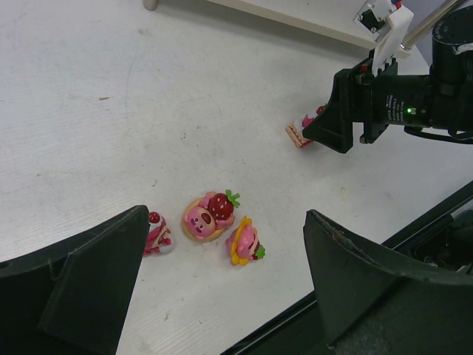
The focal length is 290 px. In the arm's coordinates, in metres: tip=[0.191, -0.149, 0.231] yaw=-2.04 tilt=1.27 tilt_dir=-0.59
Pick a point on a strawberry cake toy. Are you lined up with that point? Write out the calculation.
Strawberry cake toy: at (208, 216)
Where the gripper would land if lowered straight down: (164, 256)
Offset right in the picture ≈ 0.040 m
Offset up in the picture ≈ 0.044 m
Picture right, in the arm's axes = (cos(yaw), sin(yaw)) = (cos(-2.04), sin(-2.04)) = (-0.452, -0.892)
Picture up, in the arm's axes = (-sin(yaw), cos(yaw)) = (0.892, -0.452)
Move = offset right × picture right + offset up × picture up = 0.040 × (-0.452, -0.892) + 0.044 × (0.892, -0.452) = (0.021, -0.056) m
New position = tip + move = (0.191, -0.149) + (0.021, -0.056) = (0.212, -0.205) m
Length of the move = √(0.021² + (-0.056)²) = 0.060 m
Lined up (within 0.02 m)? 0.060 ≥ 0.02, so no
